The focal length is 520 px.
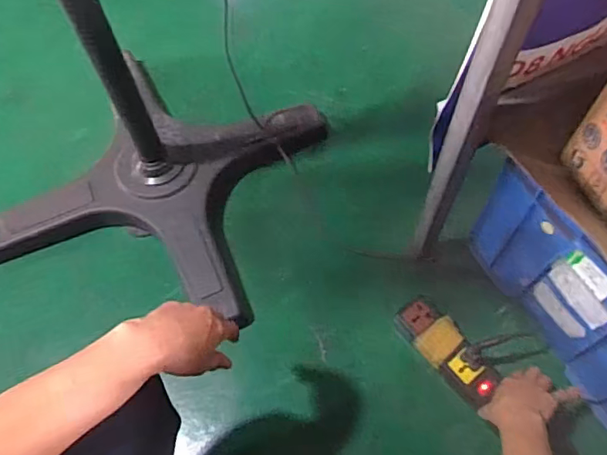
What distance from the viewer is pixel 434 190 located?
27.99 inches

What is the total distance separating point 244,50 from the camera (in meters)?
1.163

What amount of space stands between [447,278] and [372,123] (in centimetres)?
34.0

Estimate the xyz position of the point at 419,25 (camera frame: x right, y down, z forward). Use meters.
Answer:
(0.280, -0.487, 1.241)

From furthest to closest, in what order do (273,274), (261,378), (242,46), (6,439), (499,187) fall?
(242,46), (273,274), (261,378), (499,187), (6,439)

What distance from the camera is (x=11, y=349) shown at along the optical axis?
954 millimetres

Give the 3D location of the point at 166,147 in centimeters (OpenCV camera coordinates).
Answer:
(-23.6, -13.8, 92.1)

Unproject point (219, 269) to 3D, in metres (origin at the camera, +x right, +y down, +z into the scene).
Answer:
(-0.135, 0.068, 0.859)

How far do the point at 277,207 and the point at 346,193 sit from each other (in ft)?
0.436

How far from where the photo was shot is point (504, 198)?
73.9cm

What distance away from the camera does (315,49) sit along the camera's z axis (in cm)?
118.7

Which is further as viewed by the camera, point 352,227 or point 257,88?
point 257,88

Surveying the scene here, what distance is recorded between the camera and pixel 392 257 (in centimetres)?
90.0

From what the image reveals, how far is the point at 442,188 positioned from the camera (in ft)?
2.263

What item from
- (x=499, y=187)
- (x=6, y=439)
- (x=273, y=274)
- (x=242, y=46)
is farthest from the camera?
(x=242, y=46)

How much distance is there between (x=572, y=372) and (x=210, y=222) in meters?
0.647

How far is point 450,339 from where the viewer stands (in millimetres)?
796

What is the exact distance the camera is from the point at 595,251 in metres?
0.587

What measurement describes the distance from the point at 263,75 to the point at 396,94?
0.278 meters

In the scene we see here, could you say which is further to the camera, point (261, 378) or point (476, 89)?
point (261, 378)

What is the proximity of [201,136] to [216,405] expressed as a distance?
469 mm

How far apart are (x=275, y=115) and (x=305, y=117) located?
5.7 cm

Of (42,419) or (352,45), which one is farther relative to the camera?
(352,45)
